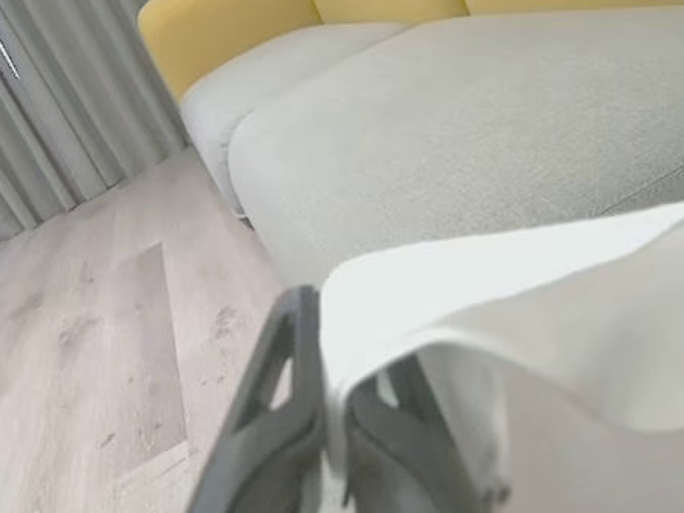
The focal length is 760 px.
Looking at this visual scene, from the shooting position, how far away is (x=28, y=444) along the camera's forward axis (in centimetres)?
144.5

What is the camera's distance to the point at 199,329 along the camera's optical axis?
1.574 metres

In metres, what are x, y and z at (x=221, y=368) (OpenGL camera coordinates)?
(-0.219, -0.203, -1.372)

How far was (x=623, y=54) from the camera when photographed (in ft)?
2.480

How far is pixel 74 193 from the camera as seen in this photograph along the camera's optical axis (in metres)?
3.509

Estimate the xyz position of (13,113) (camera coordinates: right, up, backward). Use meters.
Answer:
(-1.483, 0.647, -3.358)

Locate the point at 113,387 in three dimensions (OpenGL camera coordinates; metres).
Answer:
(-0.458, -0.261, -1.506)

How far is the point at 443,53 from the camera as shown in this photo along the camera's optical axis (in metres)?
1.108

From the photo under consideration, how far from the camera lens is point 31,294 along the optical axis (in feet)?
7.909

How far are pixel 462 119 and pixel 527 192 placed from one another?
0.687 ft

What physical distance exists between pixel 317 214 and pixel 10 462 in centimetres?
95.2

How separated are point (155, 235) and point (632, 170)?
6.632 feet

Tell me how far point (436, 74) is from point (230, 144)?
0.566 meters

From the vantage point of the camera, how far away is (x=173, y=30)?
2600mm

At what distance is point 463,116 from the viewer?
0.786 m

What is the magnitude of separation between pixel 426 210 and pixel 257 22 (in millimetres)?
2173

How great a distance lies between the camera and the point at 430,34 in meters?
1.319
